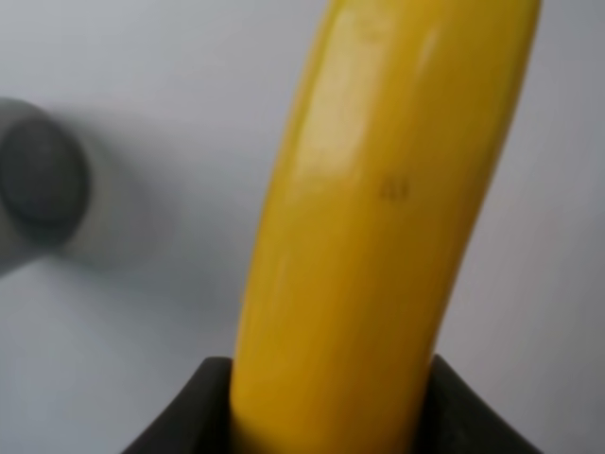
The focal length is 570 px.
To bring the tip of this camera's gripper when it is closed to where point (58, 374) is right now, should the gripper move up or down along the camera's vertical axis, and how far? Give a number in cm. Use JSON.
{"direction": "down", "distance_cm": 3.3}

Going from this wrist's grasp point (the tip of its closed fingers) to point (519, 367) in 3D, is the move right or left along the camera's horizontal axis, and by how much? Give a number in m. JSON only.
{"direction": "right", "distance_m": 0.076}

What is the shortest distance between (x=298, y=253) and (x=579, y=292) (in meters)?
0.152

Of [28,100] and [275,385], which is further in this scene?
[28,100]

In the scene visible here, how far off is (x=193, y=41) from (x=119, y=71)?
0.104ft

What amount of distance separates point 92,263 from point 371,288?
18.2cm

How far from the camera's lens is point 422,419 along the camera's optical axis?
0.106 meters

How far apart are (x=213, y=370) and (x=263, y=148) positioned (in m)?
0.114

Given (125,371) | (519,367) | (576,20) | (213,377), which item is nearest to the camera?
(213,377)

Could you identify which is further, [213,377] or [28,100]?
[28,100]

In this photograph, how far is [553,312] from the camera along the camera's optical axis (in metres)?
0.203

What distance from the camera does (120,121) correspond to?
21.7 cm

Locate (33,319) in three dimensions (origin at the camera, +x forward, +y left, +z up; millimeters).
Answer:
(249, 115, -38)

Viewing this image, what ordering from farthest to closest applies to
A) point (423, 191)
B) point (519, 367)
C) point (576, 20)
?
point (519, 367), point (576, 20), point (423, 191)

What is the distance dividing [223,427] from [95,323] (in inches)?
6.31

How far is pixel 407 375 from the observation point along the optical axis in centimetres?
8.8

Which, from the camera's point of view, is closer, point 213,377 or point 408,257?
point 408,257

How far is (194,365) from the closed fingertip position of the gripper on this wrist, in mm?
131

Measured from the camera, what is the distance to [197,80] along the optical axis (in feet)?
0.674

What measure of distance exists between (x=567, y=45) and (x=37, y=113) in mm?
186

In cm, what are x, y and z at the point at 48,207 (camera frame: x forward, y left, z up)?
(21.3, 9.3, 0.9)

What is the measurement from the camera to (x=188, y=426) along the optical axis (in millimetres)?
89

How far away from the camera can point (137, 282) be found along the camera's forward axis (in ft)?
0.767

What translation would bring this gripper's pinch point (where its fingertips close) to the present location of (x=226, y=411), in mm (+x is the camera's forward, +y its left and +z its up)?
(-17, 18, -2)

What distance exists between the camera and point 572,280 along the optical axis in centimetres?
19.8

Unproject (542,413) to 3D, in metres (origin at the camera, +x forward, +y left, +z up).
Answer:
(0.214, -0.090, -0.068)

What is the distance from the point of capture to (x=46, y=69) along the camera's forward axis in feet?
0.714
